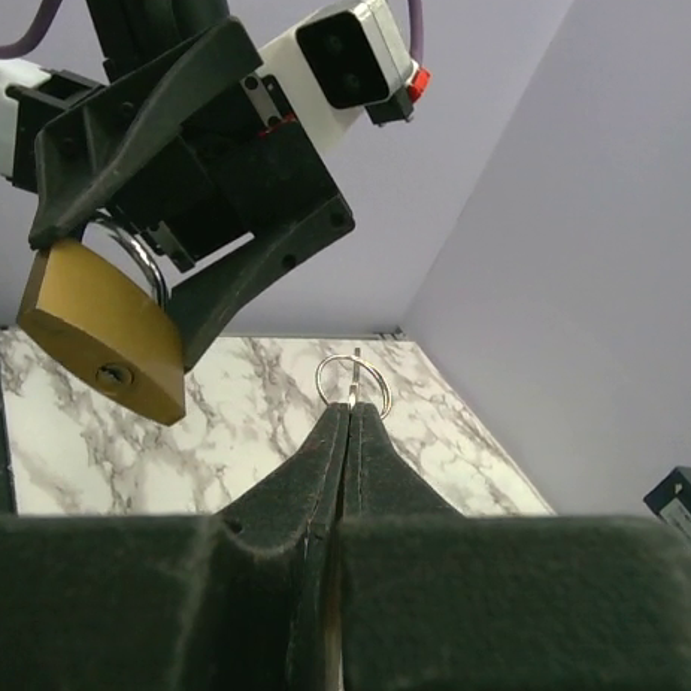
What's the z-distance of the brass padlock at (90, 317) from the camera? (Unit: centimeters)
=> approximately 18.8 cm
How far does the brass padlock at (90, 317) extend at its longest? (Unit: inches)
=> approximately 2.6 in
